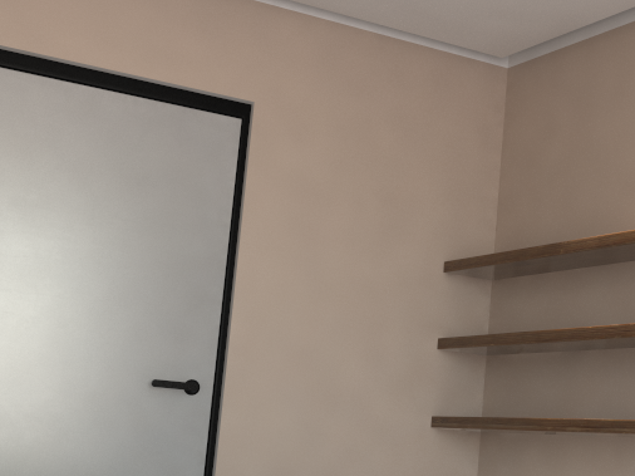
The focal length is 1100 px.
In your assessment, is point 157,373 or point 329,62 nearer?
point 157,373

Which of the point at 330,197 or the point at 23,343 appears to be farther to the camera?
the point at 330,197

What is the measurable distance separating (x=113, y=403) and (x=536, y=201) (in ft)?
6.04

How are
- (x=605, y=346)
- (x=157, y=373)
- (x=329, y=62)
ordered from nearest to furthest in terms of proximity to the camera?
(x=605, y=346) < (x=157, y=373) < (x=329, y=62)

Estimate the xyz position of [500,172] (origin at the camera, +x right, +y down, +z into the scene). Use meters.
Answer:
(0.79, -0.29, 4.81)

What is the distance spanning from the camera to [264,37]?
4549 millimetres

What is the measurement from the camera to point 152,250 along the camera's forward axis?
4333 mm

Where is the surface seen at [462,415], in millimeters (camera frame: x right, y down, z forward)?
(600, 741, 4582)

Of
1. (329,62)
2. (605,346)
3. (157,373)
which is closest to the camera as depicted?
(605,346)

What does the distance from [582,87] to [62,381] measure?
7.49 feet

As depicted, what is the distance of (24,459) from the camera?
13.4 ft

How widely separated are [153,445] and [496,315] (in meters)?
1.48

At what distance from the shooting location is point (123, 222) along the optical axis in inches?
170

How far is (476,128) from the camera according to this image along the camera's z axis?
4.80 m

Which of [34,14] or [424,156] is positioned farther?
[424,156]

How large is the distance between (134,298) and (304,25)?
129 cm

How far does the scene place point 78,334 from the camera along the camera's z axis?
165 inches

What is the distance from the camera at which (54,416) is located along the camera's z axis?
13.6ft

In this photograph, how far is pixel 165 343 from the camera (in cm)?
429

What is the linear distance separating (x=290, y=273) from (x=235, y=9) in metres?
1.05

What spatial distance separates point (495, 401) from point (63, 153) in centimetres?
192

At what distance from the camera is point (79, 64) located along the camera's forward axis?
432 centimetres

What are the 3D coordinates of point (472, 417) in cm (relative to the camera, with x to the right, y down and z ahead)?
(60, 70, 429)
